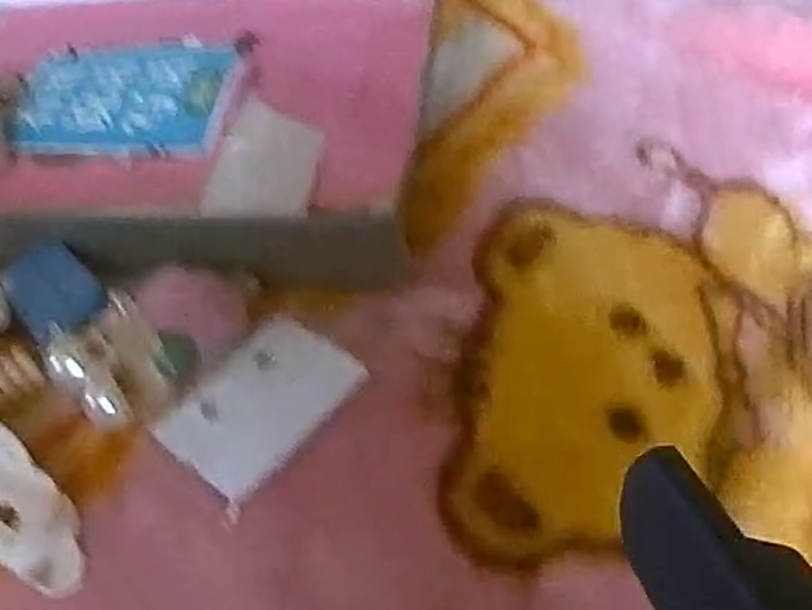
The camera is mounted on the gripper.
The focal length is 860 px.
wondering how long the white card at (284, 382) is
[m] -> 0.062
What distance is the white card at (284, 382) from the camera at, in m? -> 0.279
